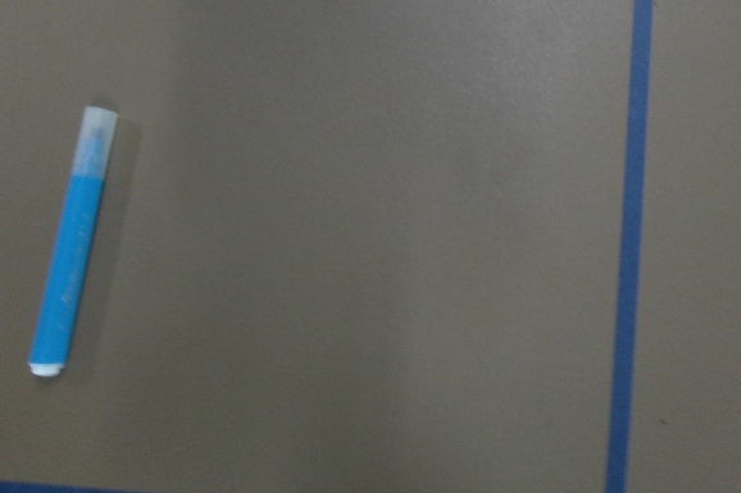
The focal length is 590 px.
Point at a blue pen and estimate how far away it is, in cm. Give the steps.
Pixel: (74, 236)
Edge pixels: (44, 375), (103, 109)
Apparent span = sqrt((103 - 44)^2 + (375 - 109)^2) = 272 px
Actual span: about 13.4 cm
Distance from the camera = focal length * actual span / apparent span = 590 * 13.4 / 272 = 29.1 cm
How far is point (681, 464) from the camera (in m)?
0.289
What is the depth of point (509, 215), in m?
0.303
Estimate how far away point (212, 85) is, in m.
0.309
